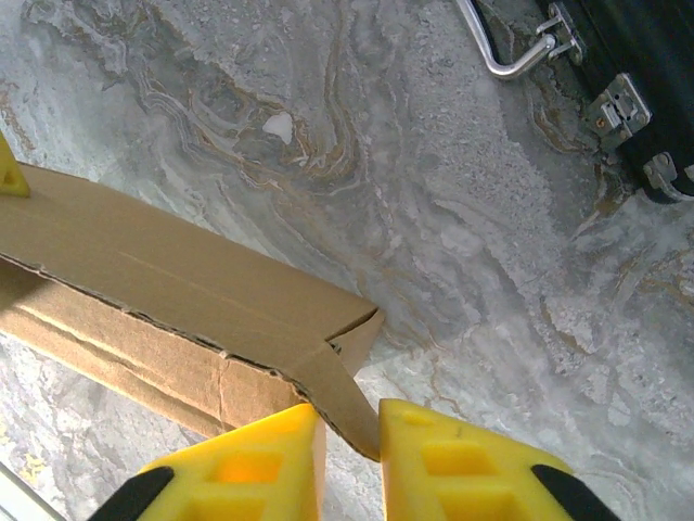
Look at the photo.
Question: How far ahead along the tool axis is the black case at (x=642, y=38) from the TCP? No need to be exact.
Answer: Approx. 133 mm.

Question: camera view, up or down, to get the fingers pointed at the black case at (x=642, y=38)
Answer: Up from the camera's view.

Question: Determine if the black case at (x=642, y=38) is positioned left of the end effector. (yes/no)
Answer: No

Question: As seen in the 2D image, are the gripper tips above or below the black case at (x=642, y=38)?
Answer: In the 2D image, the gripper tips are below the black case at (x=642, y=38).

